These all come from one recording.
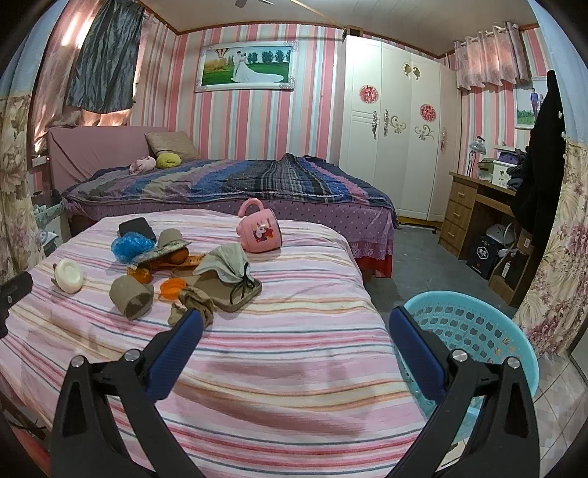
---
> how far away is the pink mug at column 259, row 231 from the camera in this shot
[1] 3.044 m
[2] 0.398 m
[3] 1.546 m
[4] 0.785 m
2
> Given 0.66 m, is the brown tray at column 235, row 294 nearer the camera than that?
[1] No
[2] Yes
2
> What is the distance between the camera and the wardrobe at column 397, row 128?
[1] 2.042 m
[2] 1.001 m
1
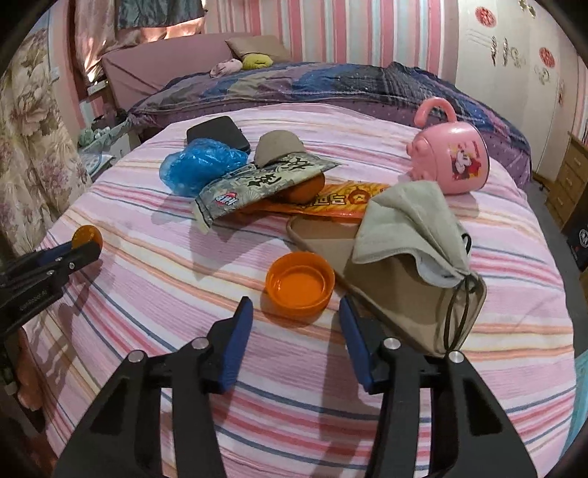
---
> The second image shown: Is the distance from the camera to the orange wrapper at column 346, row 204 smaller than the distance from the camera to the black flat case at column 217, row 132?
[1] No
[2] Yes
2
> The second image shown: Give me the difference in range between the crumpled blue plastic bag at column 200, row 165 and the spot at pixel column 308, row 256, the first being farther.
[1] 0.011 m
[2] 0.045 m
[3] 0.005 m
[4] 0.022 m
2
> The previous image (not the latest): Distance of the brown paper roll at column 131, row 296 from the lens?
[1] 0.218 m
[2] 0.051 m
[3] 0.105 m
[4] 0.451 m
1
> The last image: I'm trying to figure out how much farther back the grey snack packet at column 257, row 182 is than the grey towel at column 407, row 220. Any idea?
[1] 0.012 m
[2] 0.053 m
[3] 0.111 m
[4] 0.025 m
4
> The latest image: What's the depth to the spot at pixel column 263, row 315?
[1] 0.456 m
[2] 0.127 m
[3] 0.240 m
2
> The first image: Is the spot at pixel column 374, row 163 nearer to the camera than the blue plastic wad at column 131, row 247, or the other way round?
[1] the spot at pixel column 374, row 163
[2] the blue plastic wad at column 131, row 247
2
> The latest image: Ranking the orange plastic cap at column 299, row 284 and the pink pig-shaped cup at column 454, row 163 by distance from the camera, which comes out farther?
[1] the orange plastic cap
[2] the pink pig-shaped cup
2
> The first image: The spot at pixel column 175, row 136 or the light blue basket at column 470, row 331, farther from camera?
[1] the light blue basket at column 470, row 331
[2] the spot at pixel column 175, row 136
2
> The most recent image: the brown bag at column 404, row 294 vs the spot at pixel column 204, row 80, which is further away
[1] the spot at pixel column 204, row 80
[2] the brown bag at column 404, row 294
1
